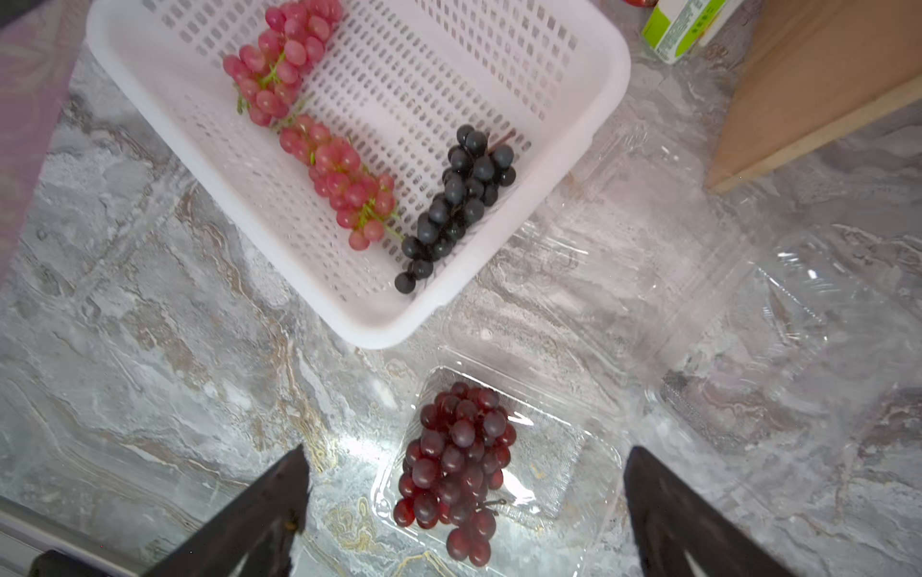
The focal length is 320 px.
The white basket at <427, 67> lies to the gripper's left.
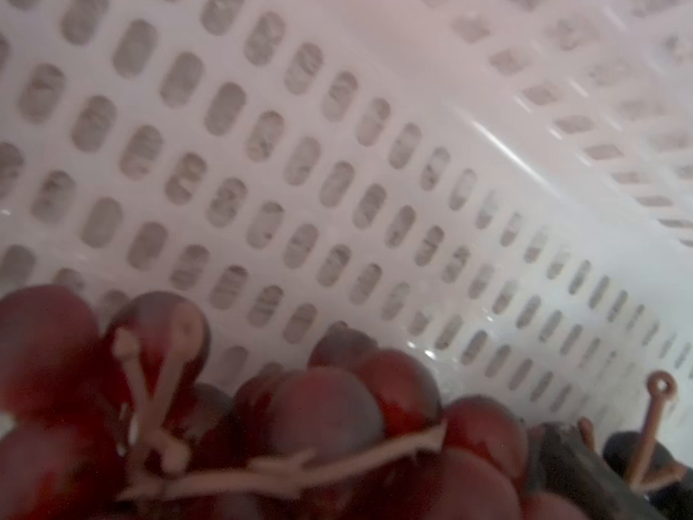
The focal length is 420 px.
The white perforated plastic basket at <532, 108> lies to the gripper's right.
